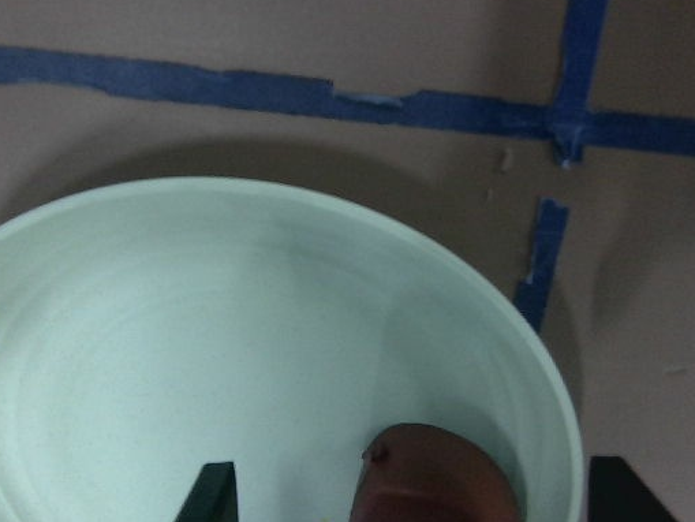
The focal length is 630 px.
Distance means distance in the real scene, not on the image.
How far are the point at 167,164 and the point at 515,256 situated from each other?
101 mm

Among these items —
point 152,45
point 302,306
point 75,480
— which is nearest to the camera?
point 152,45

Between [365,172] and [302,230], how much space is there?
2.4cm

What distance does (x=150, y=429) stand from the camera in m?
0.200

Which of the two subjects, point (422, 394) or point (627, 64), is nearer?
point (627, 64)

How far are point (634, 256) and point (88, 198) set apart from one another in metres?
0.147

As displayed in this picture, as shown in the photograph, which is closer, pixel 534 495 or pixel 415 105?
pixel 415 105

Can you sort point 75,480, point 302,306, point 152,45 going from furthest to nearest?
point 75,480 → point 302,306 → point 152,45

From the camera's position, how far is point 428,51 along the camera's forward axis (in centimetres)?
16.0

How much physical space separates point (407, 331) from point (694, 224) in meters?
0.087

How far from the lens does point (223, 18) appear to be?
15.8 cm

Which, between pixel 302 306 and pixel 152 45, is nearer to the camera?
pixel 152 45

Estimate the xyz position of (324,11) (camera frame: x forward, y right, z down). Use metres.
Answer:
(0.157, -0.006, -0.062)

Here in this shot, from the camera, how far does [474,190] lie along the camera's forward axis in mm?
174

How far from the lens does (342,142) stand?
0.169 meters

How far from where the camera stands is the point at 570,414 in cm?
17.0

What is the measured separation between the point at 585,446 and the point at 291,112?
14.4 cm

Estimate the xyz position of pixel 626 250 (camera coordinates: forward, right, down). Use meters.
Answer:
(0.181, 0.080, -0.003)

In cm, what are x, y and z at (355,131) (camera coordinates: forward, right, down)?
(16.8, 0.2, -3.4)

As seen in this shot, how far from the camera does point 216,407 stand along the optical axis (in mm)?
197

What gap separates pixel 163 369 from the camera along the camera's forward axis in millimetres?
192

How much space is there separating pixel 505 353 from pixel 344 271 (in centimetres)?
5.0

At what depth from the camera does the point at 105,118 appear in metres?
0.167
